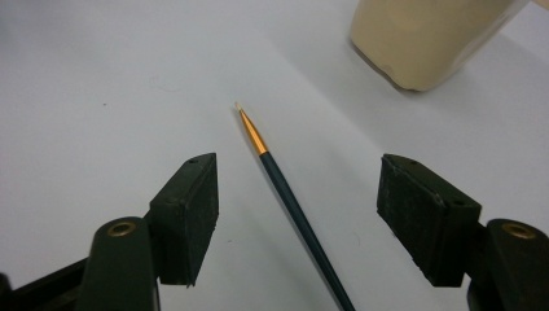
How far is the point at (332, 188) from where the picture was taken?
about 17.7cm
Could you estimate how much farther the point at (320, 274) is from the camera than the point at (183, 258)?
about 8.7cm
What's the depth to the point at (293, 244)?
about 16.2cm
What's the camera's distance to the point at (417, 93)?
about 21.4cm
what is distance between the point at (320, 274) and the point at (176, 228)
about 11.3cm
What distance is the point at (144, 231) from the camera at?
about 6.5cm
